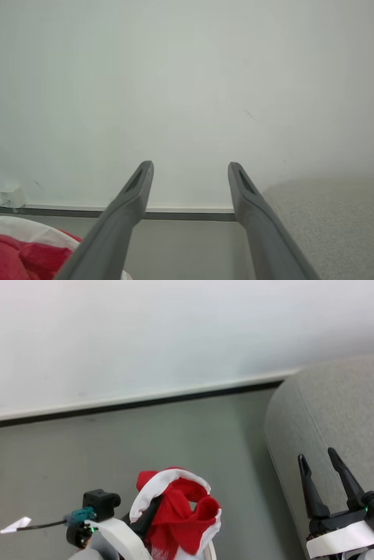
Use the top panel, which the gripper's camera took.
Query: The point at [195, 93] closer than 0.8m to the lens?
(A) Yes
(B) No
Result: A
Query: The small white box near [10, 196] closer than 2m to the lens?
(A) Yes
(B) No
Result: A
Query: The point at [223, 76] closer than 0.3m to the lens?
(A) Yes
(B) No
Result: B
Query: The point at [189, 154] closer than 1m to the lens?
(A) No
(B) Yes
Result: B
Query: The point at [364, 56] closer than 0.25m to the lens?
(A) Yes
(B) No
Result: B
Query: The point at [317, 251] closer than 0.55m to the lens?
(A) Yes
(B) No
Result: A
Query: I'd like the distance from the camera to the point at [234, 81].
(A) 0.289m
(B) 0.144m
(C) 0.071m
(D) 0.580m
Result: D
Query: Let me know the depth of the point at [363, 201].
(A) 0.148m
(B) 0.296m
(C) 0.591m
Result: B
